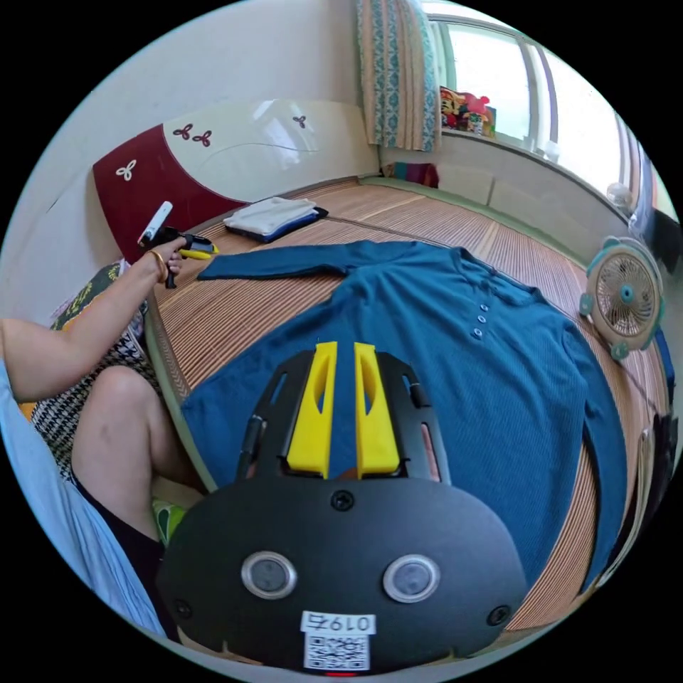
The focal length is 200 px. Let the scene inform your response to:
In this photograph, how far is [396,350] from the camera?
0.298 m

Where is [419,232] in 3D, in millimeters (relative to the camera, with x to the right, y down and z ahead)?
(253, -385, 576)

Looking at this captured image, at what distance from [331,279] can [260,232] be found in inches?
15.35

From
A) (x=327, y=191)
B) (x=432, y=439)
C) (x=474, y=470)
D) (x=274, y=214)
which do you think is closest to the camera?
(x=432, y=439)

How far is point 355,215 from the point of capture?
0.703m

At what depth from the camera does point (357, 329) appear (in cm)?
32.3

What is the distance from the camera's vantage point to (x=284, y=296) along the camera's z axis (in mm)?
388

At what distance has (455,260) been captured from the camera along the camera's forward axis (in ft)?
1.378

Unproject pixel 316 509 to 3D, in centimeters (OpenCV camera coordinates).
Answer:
(-0.7, 4.3, 4.2)

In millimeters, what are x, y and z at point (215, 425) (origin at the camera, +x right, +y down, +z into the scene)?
(-188, 113, 243)

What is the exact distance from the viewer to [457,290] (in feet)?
1.205

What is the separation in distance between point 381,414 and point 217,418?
0.277 metres

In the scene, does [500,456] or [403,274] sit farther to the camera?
[403,274]

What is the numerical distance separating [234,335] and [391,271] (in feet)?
1.115

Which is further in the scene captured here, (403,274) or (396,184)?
(396,184)

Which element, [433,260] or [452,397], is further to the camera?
[433,260]

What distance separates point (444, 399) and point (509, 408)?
11.0 cm

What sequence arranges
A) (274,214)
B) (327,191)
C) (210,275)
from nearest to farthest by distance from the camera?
(210,275) < (274,214) < (327,191)

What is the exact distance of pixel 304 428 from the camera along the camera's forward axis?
7.0cm

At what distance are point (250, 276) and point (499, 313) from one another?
0.567 metres

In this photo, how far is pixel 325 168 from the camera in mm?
955

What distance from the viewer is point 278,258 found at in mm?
471

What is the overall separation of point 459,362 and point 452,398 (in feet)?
0.208
